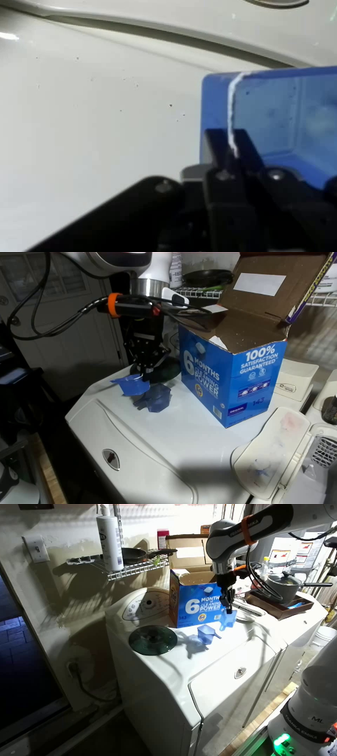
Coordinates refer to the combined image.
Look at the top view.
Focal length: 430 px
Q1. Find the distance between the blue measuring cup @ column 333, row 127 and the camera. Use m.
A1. 0.196 m.

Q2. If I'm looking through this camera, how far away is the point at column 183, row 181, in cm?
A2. 13.4 cm.

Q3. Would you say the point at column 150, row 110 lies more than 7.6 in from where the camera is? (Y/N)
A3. Y.

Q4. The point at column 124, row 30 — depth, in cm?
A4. 35.2 cm.

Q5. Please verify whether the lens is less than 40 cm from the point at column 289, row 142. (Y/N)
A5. Y.

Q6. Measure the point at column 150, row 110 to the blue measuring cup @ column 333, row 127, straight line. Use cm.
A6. 17.1 cm.

